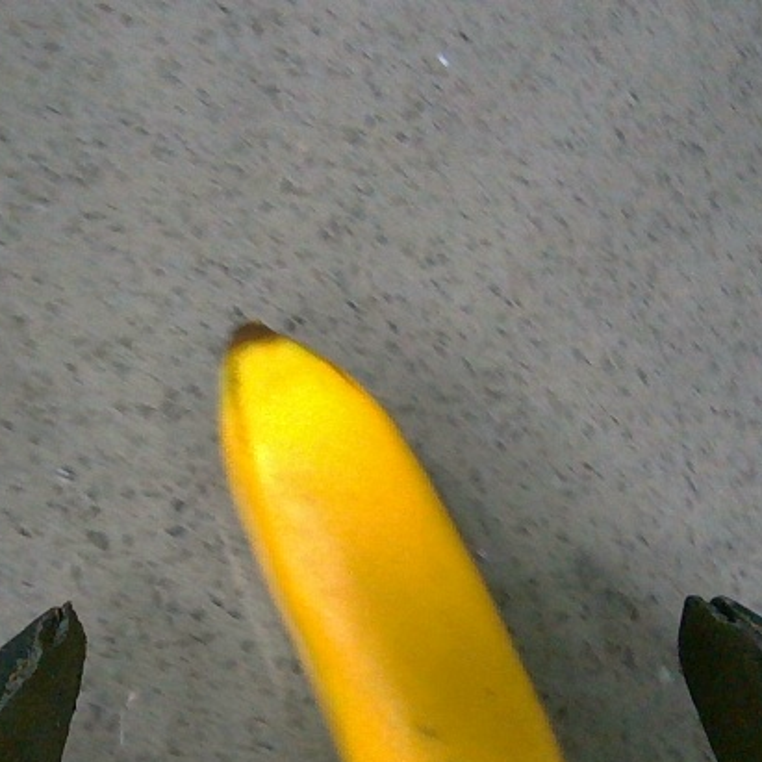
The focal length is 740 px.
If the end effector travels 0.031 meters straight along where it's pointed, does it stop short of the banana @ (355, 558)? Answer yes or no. No.
